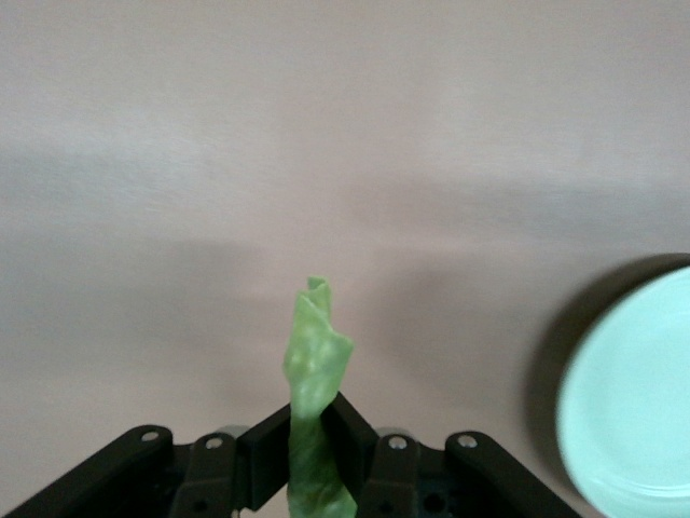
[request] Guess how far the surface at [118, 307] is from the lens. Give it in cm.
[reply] about 27.2 cm
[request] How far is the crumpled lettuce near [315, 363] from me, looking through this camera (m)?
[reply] about 0.128 m
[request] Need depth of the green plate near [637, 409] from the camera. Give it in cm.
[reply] about 28.0 cm
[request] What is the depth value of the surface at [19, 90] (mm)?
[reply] about 247 mm
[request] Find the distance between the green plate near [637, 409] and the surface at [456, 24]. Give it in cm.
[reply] about 27.4 cm
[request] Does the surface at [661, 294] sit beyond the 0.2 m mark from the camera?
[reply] yep
